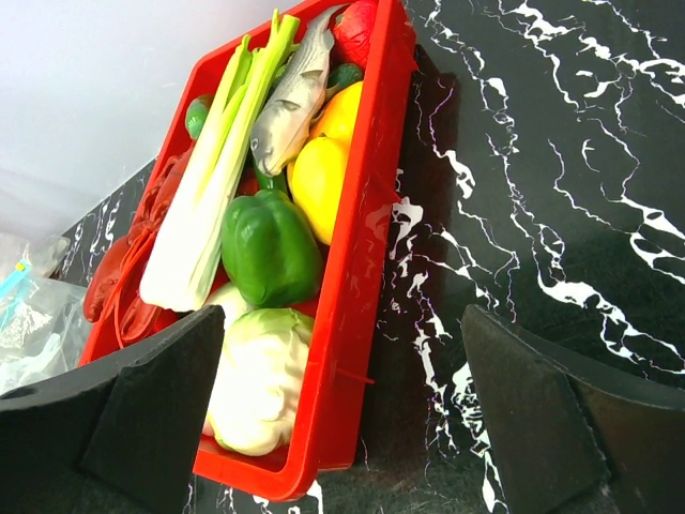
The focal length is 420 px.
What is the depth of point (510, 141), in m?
0.318
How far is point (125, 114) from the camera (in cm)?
61.0
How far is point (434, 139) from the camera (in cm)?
36.2
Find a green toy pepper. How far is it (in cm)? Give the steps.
Position in the image: (272, 259)
Edge pixels: (225, 267), (311, 233)
Apparent span = √((311 - 225)² + (267 - 233)²) = 92 px
Actual span ≈ 7.3 cm
Depth = focal length × actual span / apparent span = 420 × 7.3 / 92 = 33.3 cm
